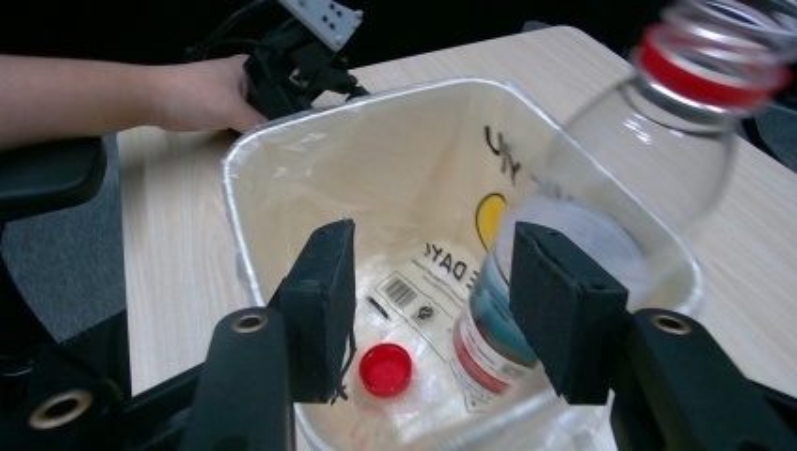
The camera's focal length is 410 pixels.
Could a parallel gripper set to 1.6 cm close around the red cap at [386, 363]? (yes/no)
no

